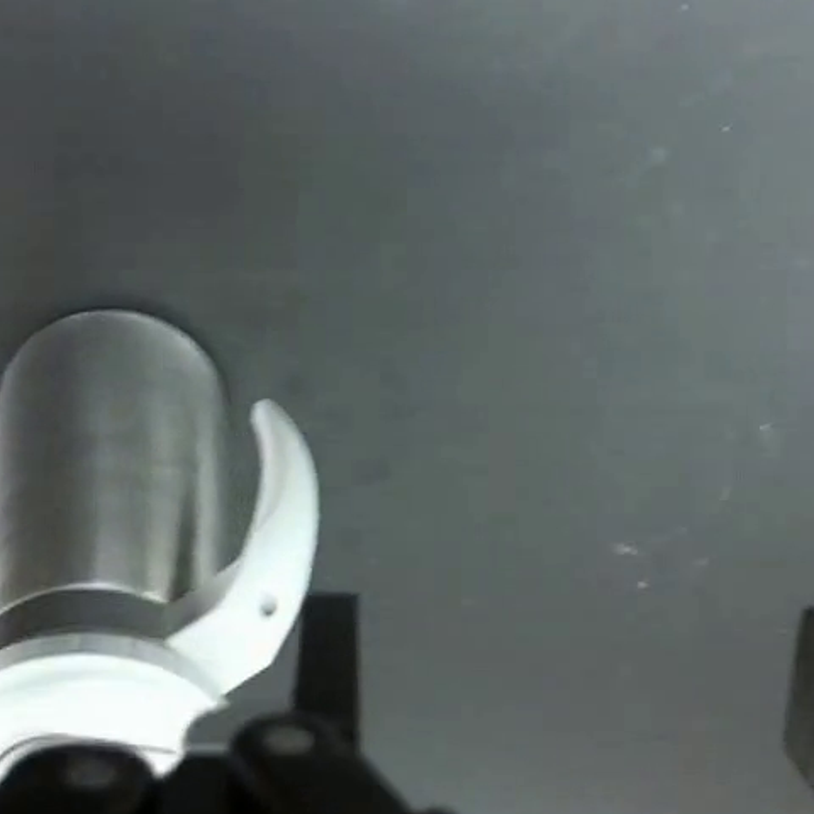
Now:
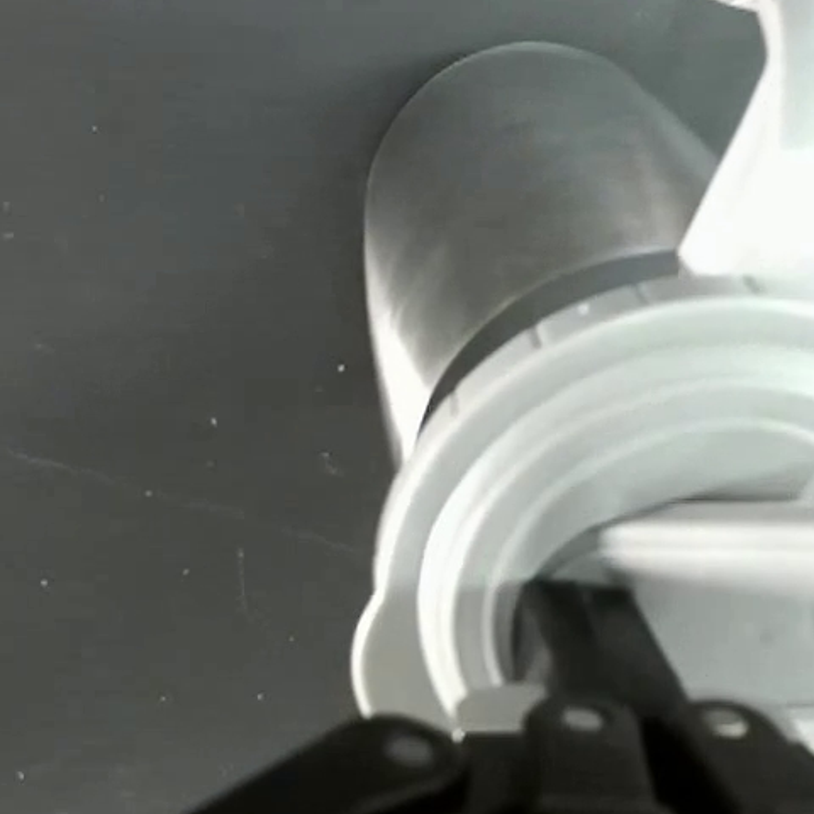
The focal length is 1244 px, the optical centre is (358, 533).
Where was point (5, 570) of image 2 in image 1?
out of view
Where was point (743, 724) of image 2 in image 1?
on the gripper
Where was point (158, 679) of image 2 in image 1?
out of view
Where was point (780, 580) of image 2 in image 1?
out of view
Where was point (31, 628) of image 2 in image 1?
out of view
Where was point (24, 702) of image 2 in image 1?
out of view
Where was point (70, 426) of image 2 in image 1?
out of view
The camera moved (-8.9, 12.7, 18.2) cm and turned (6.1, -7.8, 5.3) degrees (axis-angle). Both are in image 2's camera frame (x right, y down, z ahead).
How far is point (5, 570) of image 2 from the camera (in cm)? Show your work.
In image 1: out of view, so can't triangulate
Depth by eye ≈ 43.4 cm
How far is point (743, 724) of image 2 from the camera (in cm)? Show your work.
In image 1: it moves with the camera, so can't triangulate
Depth by eye ≈ 12.8 cm
